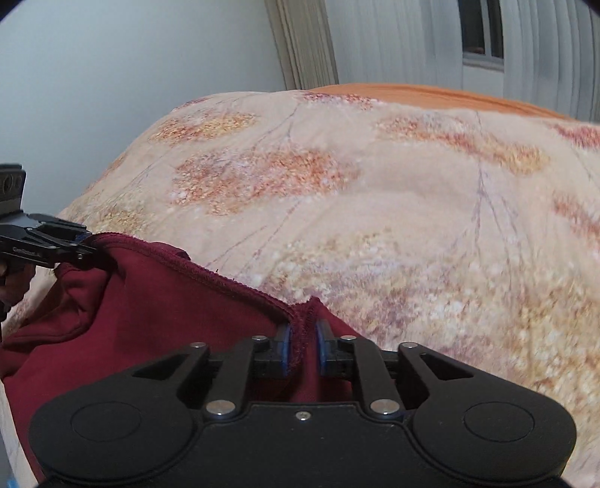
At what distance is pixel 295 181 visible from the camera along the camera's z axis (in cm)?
34.0

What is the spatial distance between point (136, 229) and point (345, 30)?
244.2 centimetres

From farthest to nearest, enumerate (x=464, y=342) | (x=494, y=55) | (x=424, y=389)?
(x=494, y=55), (x=464, y=342), (x=424, y=389)

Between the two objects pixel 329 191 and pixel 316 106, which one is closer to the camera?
pixel 329 191

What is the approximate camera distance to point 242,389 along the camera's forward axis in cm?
6.4

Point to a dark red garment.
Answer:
(143, 311)

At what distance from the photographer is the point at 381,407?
0.055 meters

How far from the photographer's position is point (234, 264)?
0.841 feet

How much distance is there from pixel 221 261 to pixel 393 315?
0.166m

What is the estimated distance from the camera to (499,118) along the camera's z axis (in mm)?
379

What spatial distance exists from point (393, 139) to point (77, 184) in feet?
5.020

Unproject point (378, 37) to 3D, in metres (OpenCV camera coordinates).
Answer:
(0.614, -1.808, 1.713)

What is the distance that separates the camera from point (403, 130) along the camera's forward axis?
371 mm

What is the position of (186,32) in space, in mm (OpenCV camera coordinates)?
(-793, -1519, 1305)

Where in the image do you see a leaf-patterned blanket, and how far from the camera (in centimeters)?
(375, 210), 26.7 centimeters

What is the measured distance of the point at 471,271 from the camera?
0.188m

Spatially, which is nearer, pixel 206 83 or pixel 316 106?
pixel 316 106

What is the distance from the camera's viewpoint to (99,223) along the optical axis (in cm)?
36.4

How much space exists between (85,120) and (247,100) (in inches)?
45.54
